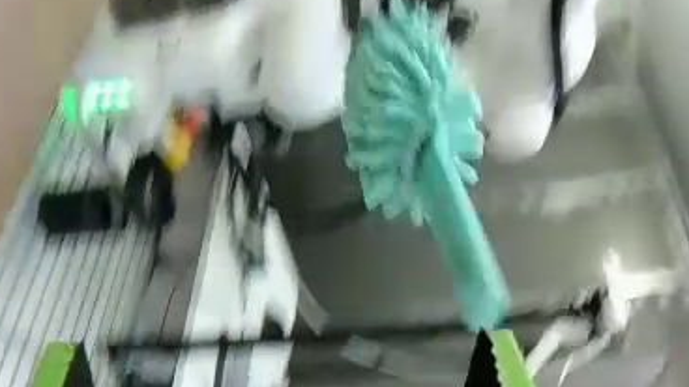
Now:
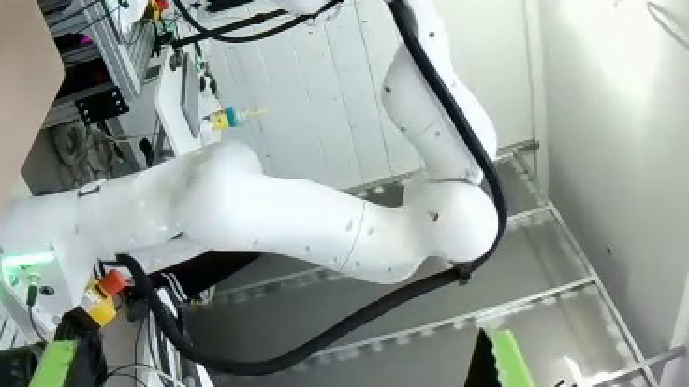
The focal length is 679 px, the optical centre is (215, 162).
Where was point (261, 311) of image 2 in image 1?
[335, 155]
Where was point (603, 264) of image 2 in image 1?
[677, 164]
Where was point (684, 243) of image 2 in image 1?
out of view
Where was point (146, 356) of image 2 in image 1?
[215, 193]
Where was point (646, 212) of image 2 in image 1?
out of view
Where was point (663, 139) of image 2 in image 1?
out of view
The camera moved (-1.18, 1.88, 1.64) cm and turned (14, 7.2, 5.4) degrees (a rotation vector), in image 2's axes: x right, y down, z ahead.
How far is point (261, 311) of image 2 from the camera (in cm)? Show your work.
In image 1: (335, 155)
Lens distortion: small
Corrected for the turn = (335, 155) rotated by (-14, -7.2, -5.4) degrees = (257, 315)
Parallax in x = 257 - 261 = -4 px, too small to triangulate
Depth by eye ≈ 381.8 cm
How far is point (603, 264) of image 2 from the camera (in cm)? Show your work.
In image 1: (677, 164)
Lens distortion: too large to triangulate
Depth by eye ≈ 343.7 cm
